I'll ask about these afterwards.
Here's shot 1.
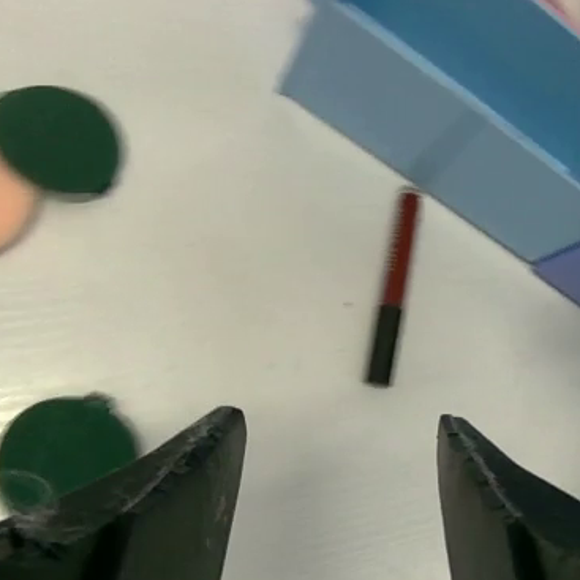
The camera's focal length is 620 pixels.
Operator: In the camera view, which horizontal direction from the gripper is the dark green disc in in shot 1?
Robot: left
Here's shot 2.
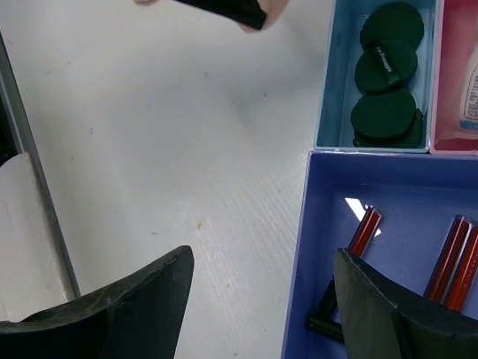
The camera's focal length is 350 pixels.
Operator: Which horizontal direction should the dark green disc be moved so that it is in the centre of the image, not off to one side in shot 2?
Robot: left
